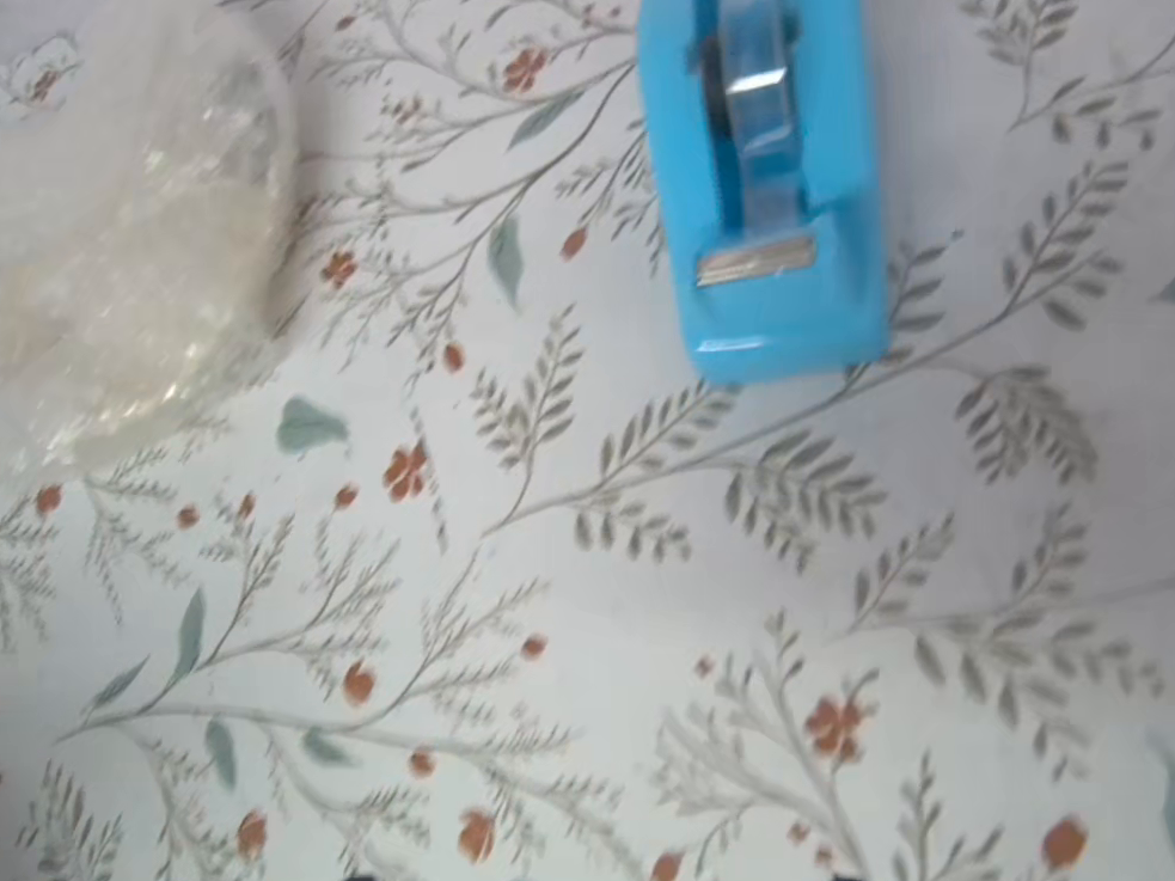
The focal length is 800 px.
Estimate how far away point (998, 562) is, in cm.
17.9
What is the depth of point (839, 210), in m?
0.188
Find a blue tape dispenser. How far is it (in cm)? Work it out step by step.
Pixel: (750, 29)
Edge pixels: (651, 159), (873, 135)
Size in pixels = √((873 − 651)² + (159 − 135)²) = 223 px
Real size ≈ 5.3 cm
Depth = focal length × real size / size in pixels = 800 × 5.3 / 223 = 19.0 cm
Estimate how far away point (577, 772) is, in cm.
20.6
